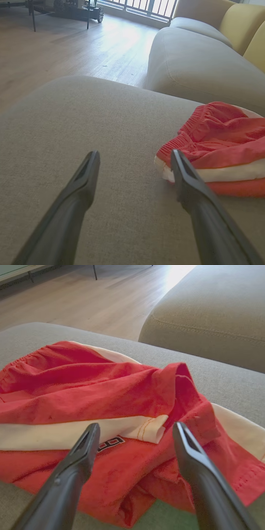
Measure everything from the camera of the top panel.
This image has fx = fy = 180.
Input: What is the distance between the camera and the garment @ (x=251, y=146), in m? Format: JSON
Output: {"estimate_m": 0.221}
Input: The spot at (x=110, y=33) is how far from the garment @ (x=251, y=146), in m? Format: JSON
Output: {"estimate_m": 2.133}
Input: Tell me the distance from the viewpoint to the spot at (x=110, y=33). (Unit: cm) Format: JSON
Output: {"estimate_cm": 198.7}
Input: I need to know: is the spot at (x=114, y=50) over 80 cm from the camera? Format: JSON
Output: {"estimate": true}
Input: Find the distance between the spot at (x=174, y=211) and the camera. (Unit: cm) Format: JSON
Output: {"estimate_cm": 18.8}
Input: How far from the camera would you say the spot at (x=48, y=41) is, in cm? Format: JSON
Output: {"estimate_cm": 141.7}
